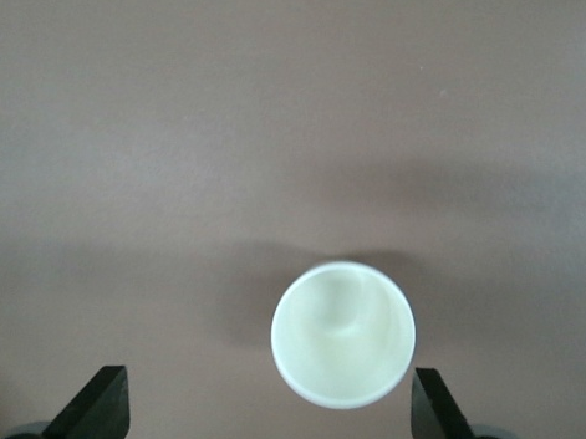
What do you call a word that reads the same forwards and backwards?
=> A word that reads the same both ways is called a palindrome.
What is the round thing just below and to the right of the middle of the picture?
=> A white cup or bowl
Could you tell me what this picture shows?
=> A round, pale, open container seen from above sits on a plain grey-brown surface, with two black gripper fingers at the bottom edge.
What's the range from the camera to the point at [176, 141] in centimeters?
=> roughly 33.5 centimetres
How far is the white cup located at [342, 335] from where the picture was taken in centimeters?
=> roughly 33.8 centimetres
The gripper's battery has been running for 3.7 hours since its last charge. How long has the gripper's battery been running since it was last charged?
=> It has been running for 3.7 hours since its last charge.
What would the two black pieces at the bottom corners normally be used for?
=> Gripping and picking things up
